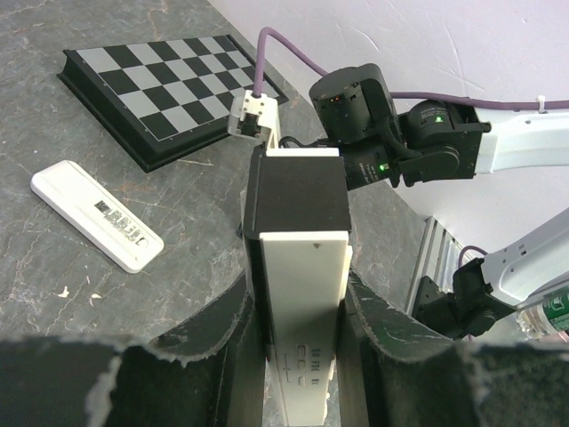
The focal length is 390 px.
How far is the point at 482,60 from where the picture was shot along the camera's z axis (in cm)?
66.6

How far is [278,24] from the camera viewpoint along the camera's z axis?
791mm

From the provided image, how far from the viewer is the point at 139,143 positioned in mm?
453

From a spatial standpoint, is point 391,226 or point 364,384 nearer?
point 364,384

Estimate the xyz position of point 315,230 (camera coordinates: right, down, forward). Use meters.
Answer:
(0.007, 0.004, 0.081)

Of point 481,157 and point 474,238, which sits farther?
point 474,238

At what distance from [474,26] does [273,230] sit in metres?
0.735

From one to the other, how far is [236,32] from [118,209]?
1.779 ft

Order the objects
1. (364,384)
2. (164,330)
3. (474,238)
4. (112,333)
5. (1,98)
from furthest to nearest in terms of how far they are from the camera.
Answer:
1. (474,238)
2. (1,98)
3. (164,330)
4. (112,333)
5. (364,384)

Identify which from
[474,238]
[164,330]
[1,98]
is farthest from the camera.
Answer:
[474,238]

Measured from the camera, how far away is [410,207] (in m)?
0.846

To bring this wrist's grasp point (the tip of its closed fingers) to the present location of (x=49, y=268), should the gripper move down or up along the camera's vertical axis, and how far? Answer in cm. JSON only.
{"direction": "down", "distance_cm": 2.9}

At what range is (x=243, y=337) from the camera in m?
0.076

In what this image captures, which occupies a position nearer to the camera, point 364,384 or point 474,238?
point 364,384

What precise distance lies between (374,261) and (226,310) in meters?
0.572

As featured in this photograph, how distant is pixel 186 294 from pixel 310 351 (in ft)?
1.043

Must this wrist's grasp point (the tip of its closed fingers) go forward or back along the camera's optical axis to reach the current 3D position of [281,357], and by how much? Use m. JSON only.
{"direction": "back", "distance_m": 0.029}

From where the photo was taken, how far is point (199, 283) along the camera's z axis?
42.8 cm

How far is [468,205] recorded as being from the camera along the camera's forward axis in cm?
81.1

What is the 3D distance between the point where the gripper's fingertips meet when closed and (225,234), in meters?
0.346

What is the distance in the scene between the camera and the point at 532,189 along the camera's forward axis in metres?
0.740

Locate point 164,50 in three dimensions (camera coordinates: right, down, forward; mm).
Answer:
(-168, -230, 550)

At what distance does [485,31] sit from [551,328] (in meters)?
0.613

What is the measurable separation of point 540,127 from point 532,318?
2.081 ft

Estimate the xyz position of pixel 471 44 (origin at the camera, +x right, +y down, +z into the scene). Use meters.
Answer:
(0.334, -0.300, 0.663)

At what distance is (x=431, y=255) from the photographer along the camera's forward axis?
75.8 cm

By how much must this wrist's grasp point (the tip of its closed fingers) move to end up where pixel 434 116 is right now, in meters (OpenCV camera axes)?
(0.139, -0.114, 0.216)
